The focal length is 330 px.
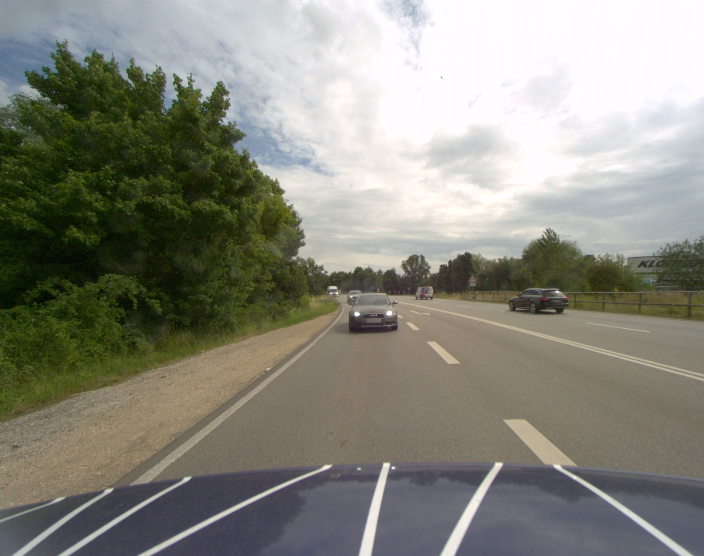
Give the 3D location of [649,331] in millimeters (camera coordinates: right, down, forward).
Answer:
(10286, 1833, 10287)

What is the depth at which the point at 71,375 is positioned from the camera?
8.05 m

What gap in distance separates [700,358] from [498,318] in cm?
1053

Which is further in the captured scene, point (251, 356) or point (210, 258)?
point (210, 258)

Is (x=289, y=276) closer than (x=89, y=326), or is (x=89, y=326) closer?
(x=89, y=326)

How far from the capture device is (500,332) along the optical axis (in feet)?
38.4

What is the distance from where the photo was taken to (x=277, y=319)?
20203 mm

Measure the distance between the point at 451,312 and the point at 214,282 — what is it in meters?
14.7

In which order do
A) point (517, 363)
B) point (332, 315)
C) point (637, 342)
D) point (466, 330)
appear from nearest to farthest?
point (517, 363) → point (637, 342) → point (466, 330) → point (332, 315)

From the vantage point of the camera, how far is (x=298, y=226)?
26.2 m

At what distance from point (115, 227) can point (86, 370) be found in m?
4.56

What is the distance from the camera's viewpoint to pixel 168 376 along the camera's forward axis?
8217mm

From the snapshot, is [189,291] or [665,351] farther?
[189,291]

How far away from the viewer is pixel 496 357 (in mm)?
7484

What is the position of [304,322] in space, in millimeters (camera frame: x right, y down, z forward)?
(-2665, 2704, 19843)

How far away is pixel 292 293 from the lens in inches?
993

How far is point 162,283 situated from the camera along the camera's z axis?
13.3 metres

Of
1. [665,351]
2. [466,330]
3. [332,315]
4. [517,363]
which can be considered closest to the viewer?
[517,363]

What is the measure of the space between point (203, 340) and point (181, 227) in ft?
13.5

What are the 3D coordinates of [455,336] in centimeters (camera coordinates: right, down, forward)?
(365, 204, 1116)

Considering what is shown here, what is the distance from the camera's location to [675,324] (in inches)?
454

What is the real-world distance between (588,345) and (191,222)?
1292 centimetres

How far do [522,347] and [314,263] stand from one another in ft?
162
